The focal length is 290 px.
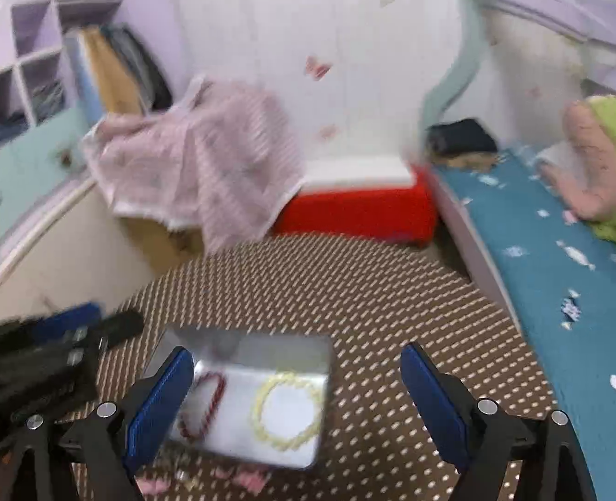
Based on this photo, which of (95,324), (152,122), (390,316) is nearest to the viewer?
(95,324)

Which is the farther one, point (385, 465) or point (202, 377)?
point (202, 377)

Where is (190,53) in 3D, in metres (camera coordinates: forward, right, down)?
(1.134, -0.581, -1.036)

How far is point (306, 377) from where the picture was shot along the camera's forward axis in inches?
9.16

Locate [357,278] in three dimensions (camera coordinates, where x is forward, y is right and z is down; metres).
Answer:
(0.331, 0.057, 0.033)

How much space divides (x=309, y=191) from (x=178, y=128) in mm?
709

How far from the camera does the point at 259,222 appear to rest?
1022mm

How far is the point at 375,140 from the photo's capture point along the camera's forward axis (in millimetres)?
1440

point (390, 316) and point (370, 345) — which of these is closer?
point (370, 345)

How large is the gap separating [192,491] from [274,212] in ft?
3.520

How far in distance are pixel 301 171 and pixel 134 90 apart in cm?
87.3

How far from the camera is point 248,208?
3.074 feet

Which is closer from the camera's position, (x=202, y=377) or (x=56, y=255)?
(x=202, y=377)

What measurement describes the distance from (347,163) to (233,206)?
0.811 m

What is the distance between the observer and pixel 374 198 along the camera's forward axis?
4.046ft

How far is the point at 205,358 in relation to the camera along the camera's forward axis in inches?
9.88

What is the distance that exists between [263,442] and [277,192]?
110.2 centimetres

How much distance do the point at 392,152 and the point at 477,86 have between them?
0.641 m

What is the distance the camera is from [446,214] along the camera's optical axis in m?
1.145

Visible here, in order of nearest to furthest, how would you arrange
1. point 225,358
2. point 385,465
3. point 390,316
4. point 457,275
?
point 385,465 < point 225,358 < point 390,316 < point 457,275

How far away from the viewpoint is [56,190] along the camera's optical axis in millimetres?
695

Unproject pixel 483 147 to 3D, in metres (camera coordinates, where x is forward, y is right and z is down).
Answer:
(1.094, 0.818, -0.496)

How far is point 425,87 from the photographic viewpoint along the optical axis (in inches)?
47.67
